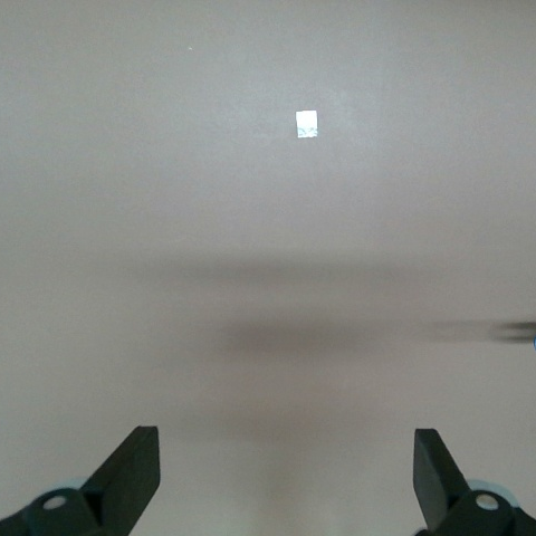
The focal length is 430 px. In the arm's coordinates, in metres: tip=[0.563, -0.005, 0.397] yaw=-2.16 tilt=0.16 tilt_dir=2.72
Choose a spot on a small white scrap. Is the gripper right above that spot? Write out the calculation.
Small white scrap: pixel (308, 124)
Where the gripper would land: (298, 246)
Error right in the picture ≈ 0.018 m
Error up in the picture ≈ 0.148 m
Picture right, in the arm's axes = (cos(yaw), sin(yaw)) = (cos(-2.16), sin(-2.16)) = (-0.556, -0.831)
Picture up, in the arm's axes = (-sin(yaw), cos(yaw)) = (0.831, -0.556)
Move = error right × picture right + error up × picture up = 0.018 × (-0.556, -0.831) + 0.148 × (0.831, -0.556) = (0.113, -0.097) m
Goal = tip + move = (0.563, -0.005) + (0.113, -0.097) = (0.676, -0.102) m
Length of the move = √(0.113² + (-0.097)²) = 0.149 m
Lined up (within 0.02 m)? 0.149 ≥ 0.02, so no
